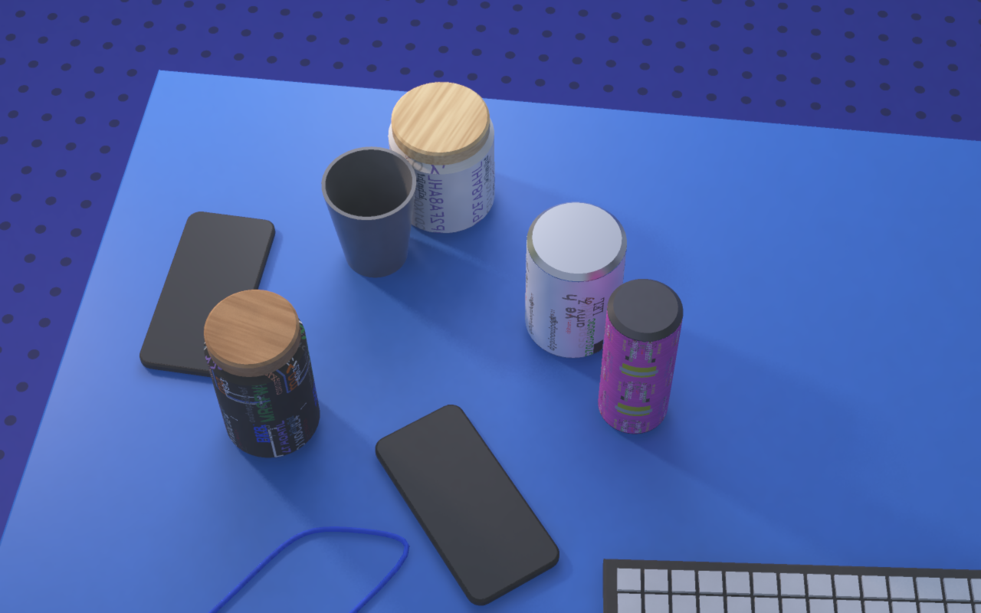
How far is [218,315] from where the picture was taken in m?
1.082

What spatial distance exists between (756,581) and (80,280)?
127.5 centimetres

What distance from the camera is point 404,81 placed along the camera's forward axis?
90.53 inches

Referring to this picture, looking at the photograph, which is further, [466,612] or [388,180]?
[388,180]

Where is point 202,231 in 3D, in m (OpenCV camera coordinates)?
(-0.237, -0.062, 1.275)

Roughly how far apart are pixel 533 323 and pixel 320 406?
6.90 inches

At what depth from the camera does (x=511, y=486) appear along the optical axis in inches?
44.74

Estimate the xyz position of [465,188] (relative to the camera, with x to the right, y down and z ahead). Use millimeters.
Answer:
(-20, -94, 1235)

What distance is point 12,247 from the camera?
212.7cm

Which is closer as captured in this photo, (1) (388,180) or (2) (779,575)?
(2) (779,575)

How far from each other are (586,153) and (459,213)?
0.142 m

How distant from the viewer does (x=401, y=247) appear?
48.60 inches

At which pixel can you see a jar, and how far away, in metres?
(261,373), 1.066 metres

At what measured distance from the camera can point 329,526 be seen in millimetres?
1124

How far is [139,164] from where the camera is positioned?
52.26 inches

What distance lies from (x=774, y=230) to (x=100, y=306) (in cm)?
55.3

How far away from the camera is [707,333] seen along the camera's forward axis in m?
1.223

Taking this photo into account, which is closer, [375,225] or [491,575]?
[491,575]
